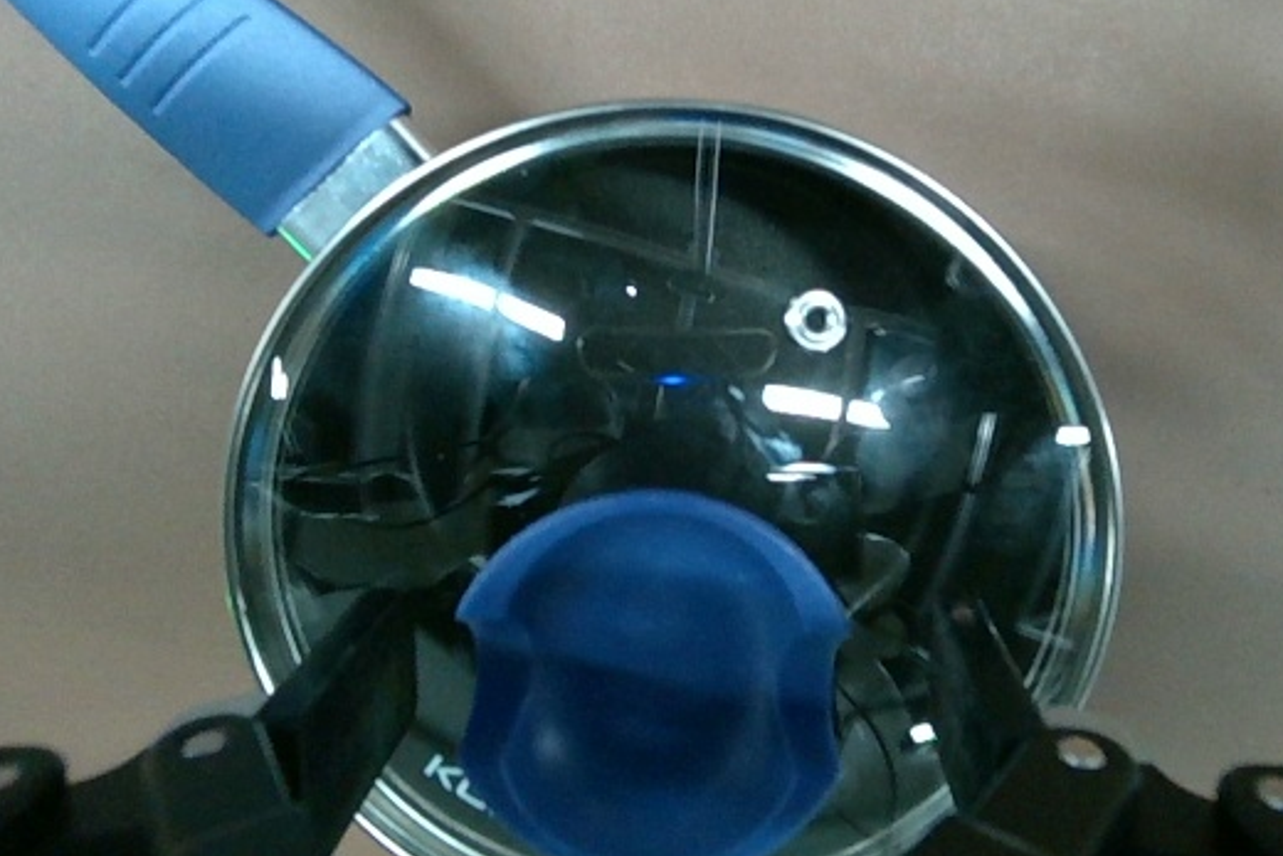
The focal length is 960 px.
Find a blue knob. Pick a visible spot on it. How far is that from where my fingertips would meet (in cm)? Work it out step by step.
Where the fingertips would meet: at (673, 658), depth ≈ 16.4 cm
Blue knob: at (652, 696), depth ≈ 13.5 cm
Forward = object depth − fingertip depth = 13.5 − 16.4 = -2.9 cm
Right of the fingertips ≈ -0.1 cm
Down from the fingertips ≈ -0.5 cm
Distance = √(forward² + right² + down²) = √((-2.9)² + (-0.1)² + (-0.5)²) = 2.9 cm
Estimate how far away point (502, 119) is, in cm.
25.3
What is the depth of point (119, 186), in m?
0.256
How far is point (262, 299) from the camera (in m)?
0.261
